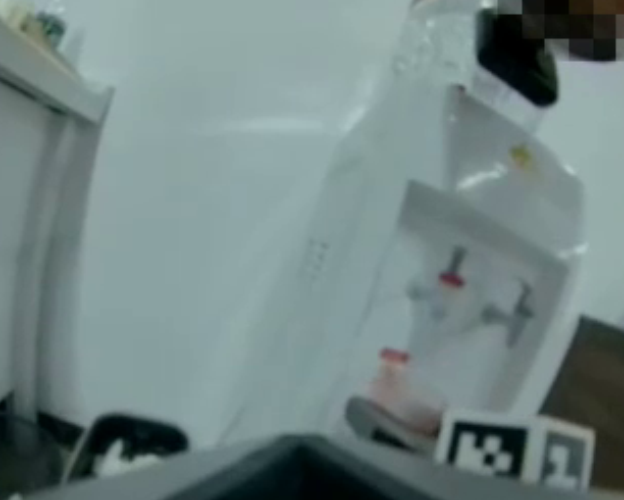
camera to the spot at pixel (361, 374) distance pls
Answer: Approx. 30.8 cm.
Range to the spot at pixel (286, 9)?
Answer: Approx. 53.4 cm.
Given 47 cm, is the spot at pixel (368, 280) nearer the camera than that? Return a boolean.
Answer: True
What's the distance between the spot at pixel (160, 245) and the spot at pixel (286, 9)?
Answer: Approx. 52.1 cm.
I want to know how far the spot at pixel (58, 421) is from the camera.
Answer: Approx. 50.6 cm.
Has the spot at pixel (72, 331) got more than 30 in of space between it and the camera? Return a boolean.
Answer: False
